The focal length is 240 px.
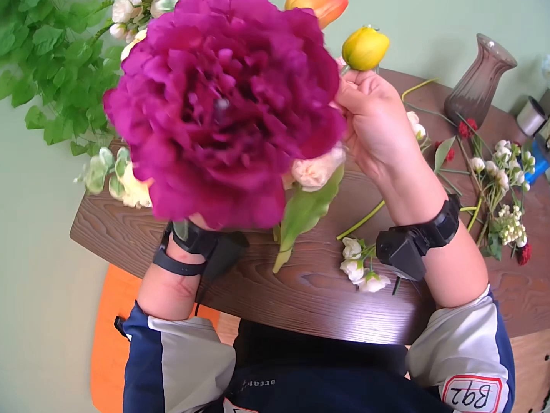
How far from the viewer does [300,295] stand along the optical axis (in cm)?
30.7

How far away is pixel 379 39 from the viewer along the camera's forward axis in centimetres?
15.7

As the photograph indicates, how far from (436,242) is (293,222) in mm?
145

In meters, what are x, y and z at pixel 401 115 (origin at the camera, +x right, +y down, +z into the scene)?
(0.103, -0.074, 0.162)

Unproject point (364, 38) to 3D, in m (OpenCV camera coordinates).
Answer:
(0.077, -0.146, 0.156)

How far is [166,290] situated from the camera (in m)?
0.27

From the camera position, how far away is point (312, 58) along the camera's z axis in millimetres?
100

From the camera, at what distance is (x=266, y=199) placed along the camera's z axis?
5.83 inches

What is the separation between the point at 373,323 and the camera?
27.7 centimetres

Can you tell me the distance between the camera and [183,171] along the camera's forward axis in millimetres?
95

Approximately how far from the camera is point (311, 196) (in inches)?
8.06

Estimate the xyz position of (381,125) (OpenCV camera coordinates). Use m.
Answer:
(0.081, -0.061, 0.159)

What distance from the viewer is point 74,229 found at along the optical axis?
416 millimetres

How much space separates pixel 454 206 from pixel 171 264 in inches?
12.54
